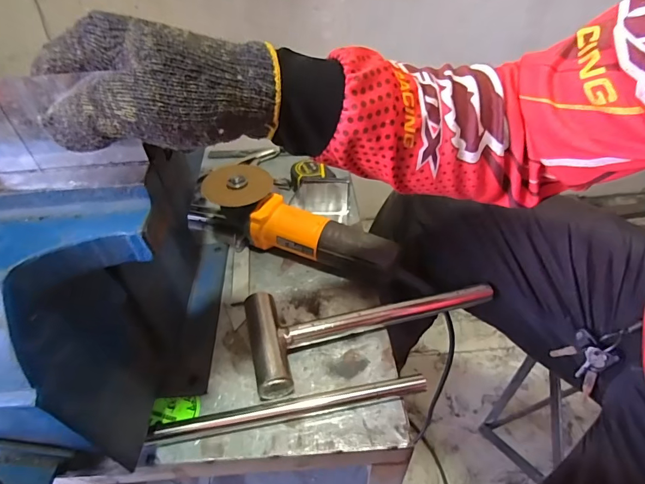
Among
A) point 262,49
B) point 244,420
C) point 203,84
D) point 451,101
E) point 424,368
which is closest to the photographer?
point 203,84

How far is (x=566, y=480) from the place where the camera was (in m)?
0.359

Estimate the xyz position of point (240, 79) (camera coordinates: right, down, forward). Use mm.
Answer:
(-47, -91, 224)

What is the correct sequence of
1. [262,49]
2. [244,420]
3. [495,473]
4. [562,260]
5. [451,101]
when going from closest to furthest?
[262,49]
[451,101]
[244,420]
[562,260]
[495,473]

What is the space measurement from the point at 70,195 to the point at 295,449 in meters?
0.288

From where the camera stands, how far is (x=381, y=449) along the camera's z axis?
13.91 inches

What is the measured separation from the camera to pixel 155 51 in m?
0.200

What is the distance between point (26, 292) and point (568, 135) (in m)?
0.355

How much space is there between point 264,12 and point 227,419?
3.259 feet

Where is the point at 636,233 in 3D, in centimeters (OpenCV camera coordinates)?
(35.0, -0.7, 44.5)

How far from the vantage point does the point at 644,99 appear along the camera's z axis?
23.6cm

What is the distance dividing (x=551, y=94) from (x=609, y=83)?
1.35 inches

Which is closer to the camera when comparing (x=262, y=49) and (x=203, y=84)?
(x=203, y=84)

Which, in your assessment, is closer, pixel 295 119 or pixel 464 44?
pixel 295 119

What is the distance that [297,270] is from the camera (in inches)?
20.90

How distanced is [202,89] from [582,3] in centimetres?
123.7

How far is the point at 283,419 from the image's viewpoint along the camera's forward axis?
370mm

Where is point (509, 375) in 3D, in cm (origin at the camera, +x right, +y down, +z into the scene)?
(46.8, 33.8, 96.3)

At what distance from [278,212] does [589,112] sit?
0.351m

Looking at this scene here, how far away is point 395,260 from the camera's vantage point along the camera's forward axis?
0.486 metres

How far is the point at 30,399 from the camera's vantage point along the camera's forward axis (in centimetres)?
21.1

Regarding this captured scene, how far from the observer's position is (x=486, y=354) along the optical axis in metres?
1.009

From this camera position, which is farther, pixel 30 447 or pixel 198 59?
pixel 30 447
